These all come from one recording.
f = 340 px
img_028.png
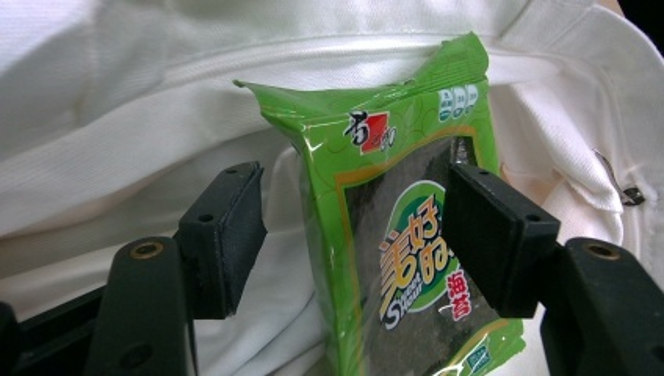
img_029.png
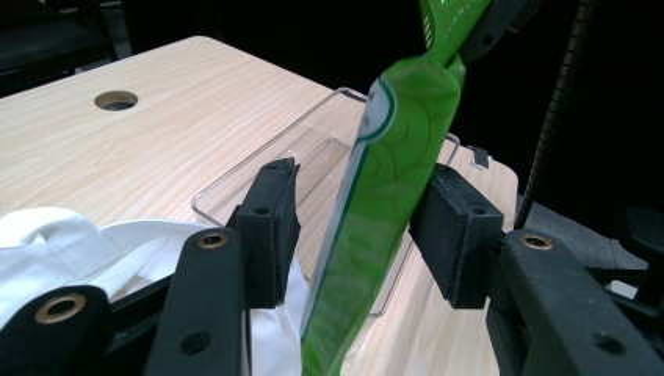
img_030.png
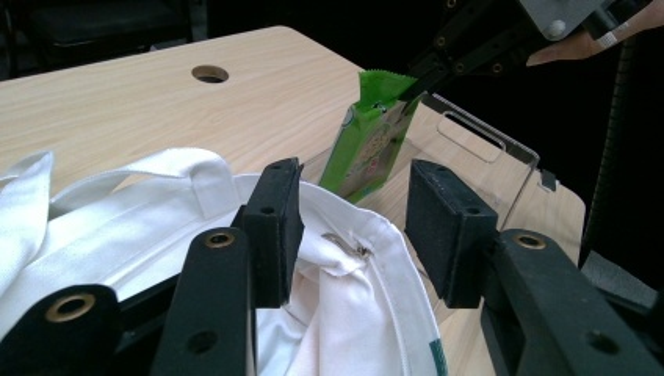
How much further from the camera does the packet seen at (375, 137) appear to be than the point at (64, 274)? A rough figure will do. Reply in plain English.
Around 9 centimeters deeper.
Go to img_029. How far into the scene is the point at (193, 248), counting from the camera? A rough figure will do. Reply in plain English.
Somewhere near 7 centimeters.
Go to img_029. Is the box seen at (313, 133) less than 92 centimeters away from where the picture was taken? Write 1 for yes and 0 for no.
1
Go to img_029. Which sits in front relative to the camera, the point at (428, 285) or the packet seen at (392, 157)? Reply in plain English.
The packet seen at (392, 157), by the look of it.
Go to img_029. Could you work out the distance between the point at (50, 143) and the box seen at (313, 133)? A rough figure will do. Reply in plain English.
That's roughly 30 centimeters.
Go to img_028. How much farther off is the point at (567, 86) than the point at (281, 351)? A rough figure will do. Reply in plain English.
I'd say 4 centimeters.
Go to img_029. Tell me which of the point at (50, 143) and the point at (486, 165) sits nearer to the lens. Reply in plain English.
Going with the point at (50, 143).
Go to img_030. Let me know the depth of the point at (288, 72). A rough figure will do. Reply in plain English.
Roughly 53 centimeters.
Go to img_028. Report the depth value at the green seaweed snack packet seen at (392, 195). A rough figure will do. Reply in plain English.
Roughly 12 centimeters from the viewpoint.
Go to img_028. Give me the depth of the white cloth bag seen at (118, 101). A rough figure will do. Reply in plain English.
Approximately 8 centimeters.
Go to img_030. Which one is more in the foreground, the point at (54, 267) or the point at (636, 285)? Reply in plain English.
The point at (54, 267).
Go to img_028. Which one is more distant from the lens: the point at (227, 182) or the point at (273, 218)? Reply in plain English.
The point at (273, 218) sits farther back.
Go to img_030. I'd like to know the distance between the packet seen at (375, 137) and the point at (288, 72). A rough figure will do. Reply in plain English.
Approximately 32 centimeters.
